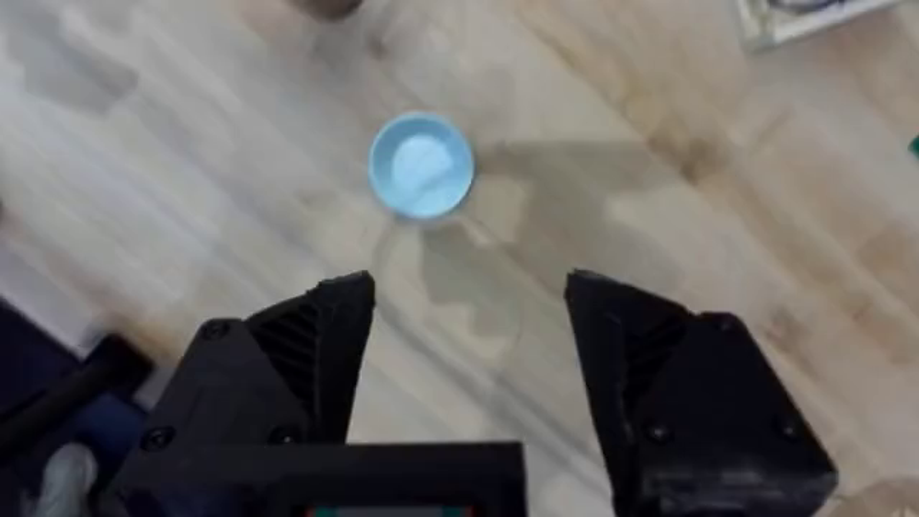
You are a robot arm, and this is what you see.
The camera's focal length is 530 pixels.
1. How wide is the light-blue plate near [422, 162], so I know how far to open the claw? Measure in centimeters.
7.7 cm
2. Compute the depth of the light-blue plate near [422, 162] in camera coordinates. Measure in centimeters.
39.5 cm
